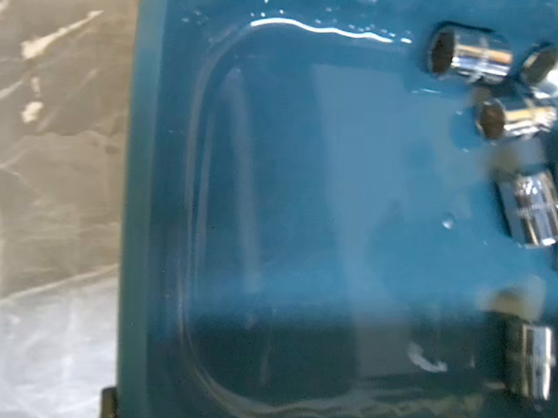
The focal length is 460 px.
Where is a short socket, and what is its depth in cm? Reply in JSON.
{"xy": [471, 52], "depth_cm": 17.8}
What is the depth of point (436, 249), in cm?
18.4
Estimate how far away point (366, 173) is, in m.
0.178
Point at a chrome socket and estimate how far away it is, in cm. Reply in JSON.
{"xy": [512, 118], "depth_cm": 18.7}
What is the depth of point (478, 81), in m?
0.189
